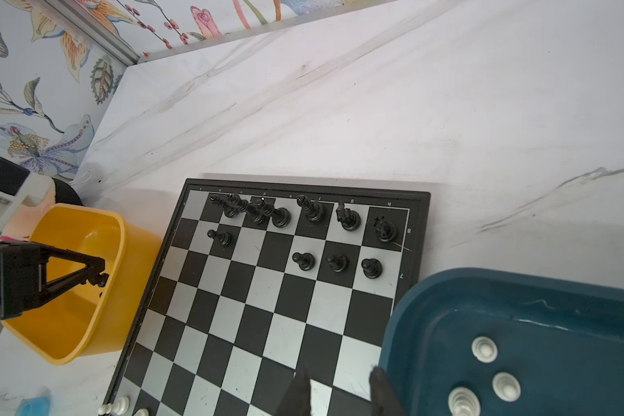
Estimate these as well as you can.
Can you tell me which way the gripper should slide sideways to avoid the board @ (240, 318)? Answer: right
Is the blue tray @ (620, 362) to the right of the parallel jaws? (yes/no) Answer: yes
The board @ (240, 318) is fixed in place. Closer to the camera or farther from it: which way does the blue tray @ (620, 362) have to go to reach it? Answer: farther
